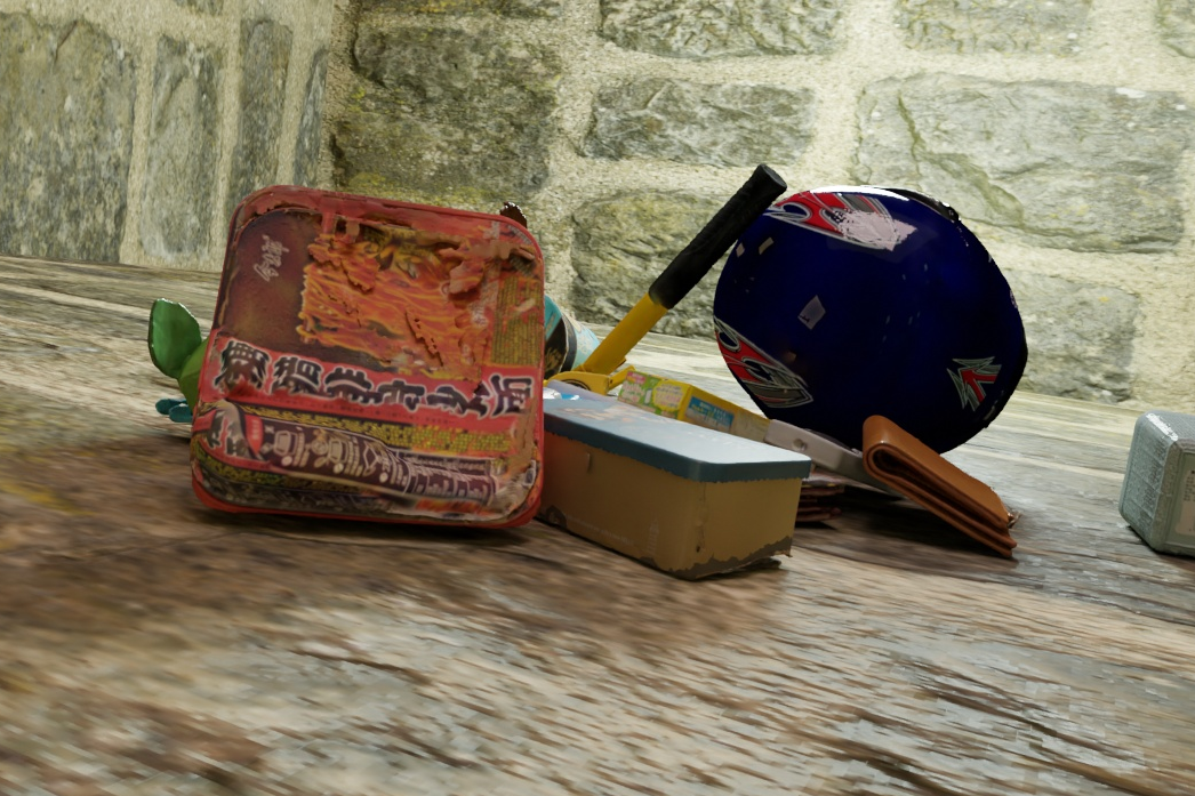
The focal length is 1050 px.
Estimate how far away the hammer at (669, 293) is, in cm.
95.0
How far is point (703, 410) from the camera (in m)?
0.783
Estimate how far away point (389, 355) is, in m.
0.500
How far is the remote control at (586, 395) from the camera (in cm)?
76.7
